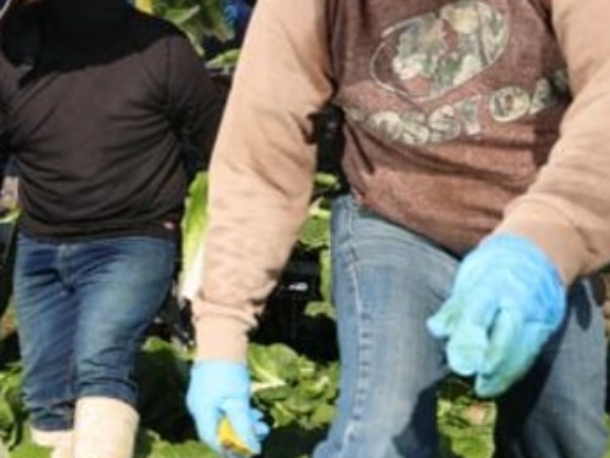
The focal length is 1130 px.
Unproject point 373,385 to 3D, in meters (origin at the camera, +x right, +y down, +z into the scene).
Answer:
(0.12, 0.28, 2.07)

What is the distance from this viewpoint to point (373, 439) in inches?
79.4

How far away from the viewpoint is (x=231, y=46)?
913cm

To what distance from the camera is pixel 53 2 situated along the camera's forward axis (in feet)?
12.0

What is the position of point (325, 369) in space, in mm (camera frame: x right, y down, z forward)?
(108, 773, 6272)

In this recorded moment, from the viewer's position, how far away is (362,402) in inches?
81.2

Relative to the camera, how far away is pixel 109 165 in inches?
141

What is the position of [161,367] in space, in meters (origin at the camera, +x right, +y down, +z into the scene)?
(-0.63, 0.61, 4.93)

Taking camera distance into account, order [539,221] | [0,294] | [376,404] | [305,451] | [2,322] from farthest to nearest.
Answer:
1. [2,322]
2. [0,294]
3. [305,451]
4. [376,404]
5. [539,221]

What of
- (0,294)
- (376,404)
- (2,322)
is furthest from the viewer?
(2,322)

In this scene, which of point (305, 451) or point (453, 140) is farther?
point (305, 451)

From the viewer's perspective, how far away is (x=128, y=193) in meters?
3.57

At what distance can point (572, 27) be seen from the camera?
1.91m

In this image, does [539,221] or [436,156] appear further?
[436,156]

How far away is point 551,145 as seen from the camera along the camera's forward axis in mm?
2164

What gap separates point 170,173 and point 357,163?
147 cm

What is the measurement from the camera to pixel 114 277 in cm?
352

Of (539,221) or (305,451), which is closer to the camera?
(539,221)

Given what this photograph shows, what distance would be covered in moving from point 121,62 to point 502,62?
5.90ft

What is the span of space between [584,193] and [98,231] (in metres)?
2.11

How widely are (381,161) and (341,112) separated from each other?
0.56ft

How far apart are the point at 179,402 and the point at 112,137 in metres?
1.46

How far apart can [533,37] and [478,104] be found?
6.5 inches
